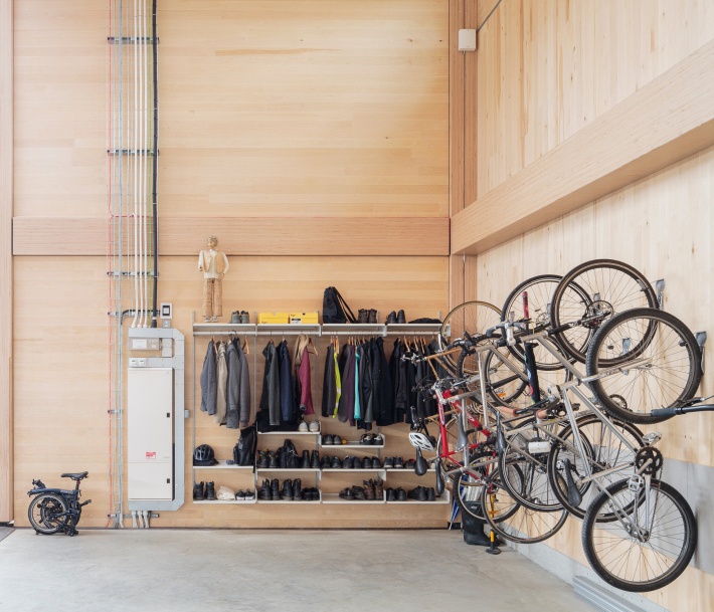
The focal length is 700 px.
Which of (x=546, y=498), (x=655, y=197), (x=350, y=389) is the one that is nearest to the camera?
(x=655, y=197)

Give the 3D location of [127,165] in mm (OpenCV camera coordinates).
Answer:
(-2343, -1435, 7113)

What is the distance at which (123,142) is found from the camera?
7.11 metres

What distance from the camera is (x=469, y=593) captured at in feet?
16.1

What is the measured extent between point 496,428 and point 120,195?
456cm

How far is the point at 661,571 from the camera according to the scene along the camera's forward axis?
12.6ft

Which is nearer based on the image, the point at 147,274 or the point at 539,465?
the point at 539,465

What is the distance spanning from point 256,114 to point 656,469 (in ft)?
17.3

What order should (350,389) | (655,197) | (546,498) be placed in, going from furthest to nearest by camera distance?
(350,389) > (546,498) > (655,197)

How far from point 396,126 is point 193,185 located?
2181 mm

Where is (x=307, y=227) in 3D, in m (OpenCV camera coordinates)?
(-0.51, -0.80, 7.09)

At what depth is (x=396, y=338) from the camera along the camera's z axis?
7047 millimetres

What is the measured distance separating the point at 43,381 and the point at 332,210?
3.37 metres

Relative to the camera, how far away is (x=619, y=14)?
4141 millimetres

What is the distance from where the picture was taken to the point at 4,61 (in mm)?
7043

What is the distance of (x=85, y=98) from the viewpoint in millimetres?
7102

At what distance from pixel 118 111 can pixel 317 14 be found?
227 centimetres

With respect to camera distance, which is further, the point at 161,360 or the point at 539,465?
the point at 161,360

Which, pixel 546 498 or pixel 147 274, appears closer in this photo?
pixel 546 498

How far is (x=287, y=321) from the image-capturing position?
265 inches

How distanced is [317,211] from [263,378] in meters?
1.79

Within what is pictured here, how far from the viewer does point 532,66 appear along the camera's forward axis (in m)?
5.53

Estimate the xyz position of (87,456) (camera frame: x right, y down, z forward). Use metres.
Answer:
(-2.68, 1.50, 6.94)
